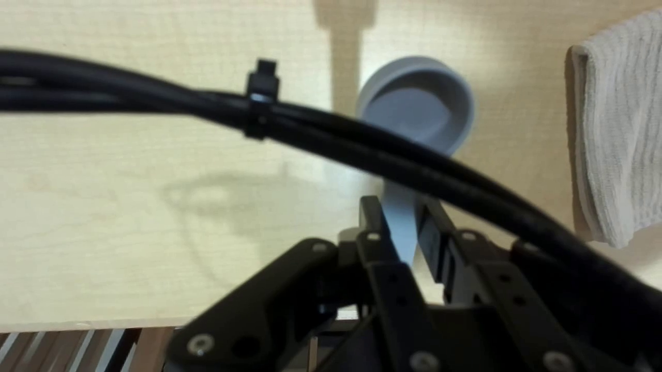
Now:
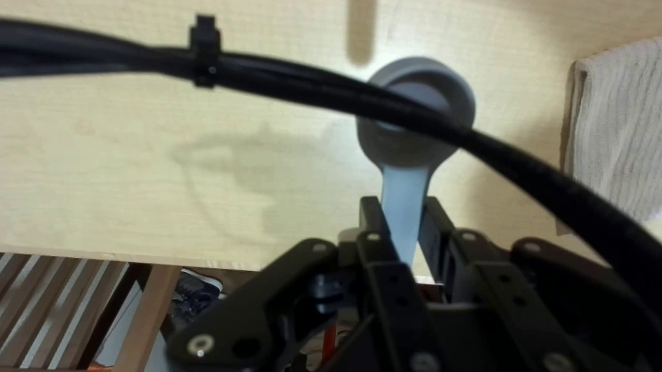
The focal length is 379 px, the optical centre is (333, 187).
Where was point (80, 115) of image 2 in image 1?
[32, 169]
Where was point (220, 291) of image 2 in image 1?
hidden
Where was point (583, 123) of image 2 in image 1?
[591, 113]
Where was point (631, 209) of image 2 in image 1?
[657, 204]
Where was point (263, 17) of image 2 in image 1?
[221, 36]
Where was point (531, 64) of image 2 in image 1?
[523, 55]
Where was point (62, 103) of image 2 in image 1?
[10, 158]
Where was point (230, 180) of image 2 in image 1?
[208, 223]
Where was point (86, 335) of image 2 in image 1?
out of view
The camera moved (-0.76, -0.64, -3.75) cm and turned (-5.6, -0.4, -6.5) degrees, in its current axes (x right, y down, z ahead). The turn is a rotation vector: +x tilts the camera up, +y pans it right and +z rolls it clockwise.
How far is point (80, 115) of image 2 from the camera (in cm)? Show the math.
In image 1: (32, 169)
Lens distortion: small
Corrected for the turn = (32, 169) rotated by (5.6, 0.4, 6.5) degrees = (38, 98)
Shift in x = 38 − 80 = -42 px
Pixels from centre = 38 − 333 = -295 px
Depth = (focal length × move right − pixels from centre × move ahead) / shift = (379 × (-0.76) − (-295) × (-3.75)) / (-42) = (-288.04 − 1106.25) / (-42) = -1394.29 / (-42) = 33.2 cm
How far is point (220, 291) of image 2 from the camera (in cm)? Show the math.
In image 1: hidden, so can't triangulate
Depth by eye ≈ 184.7 cm
